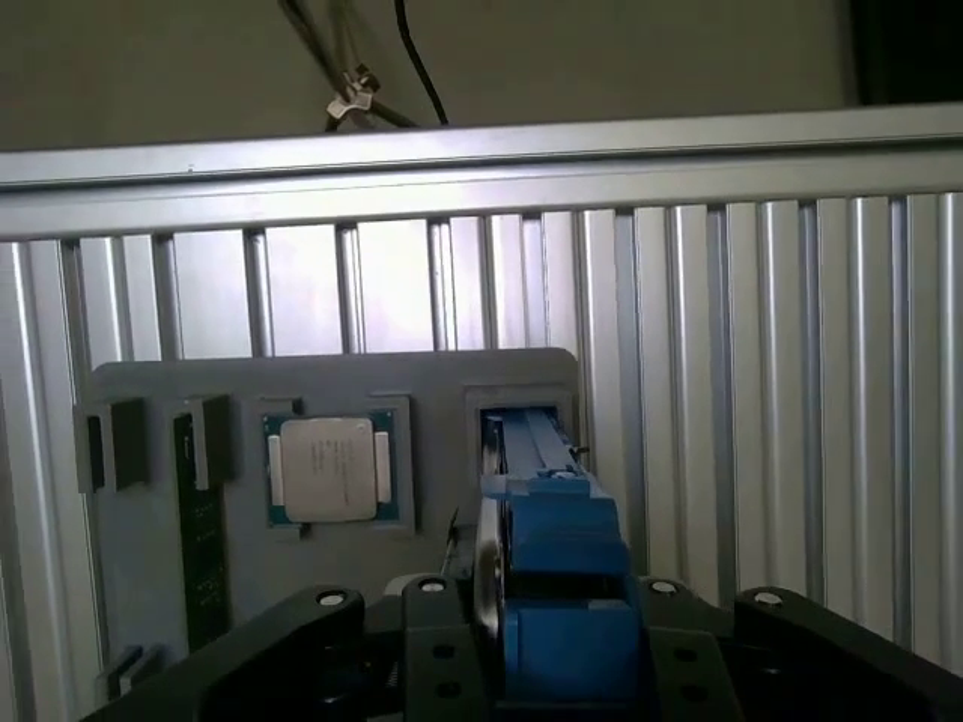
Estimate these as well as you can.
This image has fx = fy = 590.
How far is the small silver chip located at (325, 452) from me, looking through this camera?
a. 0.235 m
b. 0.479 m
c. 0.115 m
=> a. 0.235 m
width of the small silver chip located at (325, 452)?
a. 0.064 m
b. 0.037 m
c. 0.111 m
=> b. 0.037 m
